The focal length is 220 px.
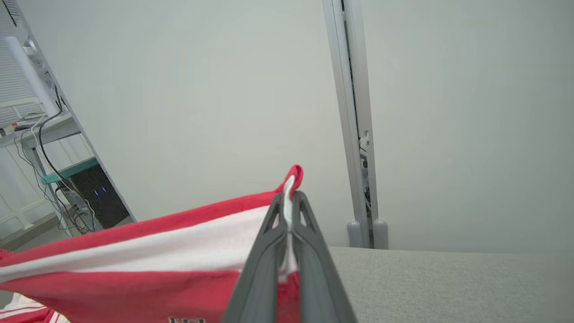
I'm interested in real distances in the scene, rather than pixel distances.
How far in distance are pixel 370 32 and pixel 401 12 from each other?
0.196 ft

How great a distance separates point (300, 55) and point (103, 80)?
643mm

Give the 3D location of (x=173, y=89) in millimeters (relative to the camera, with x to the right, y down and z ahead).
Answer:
(-326, -258, 633)

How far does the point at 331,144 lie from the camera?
1.874ft

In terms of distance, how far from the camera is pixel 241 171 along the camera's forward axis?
69.4 cm

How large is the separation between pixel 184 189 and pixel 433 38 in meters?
0.827

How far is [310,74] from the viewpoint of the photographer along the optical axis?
1.676 feet

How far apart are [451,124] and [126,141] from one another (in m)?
0.979

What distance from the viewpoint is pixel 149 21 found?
0.559m

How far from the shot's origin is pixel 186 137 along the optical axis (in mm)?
696

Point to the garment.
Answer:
(157, 259)

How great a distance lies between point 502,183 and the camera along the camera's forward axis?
47.6cm

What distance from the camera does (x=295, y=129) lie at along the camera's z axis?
22.91 inches

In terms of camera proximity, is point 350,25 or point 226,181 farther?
point 226,181

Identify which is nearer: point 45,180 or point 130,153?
point 130,153

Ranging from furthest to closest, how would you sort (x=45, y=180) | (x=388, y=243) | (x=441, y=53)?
(x=45, y=180) → (x=388, y=243) → (x=441, y=53)

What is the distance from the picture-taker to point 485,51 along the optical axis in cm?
39.1

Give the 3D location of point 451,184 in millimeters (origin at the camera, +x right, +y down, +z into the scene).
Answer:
(392, 15, 518)
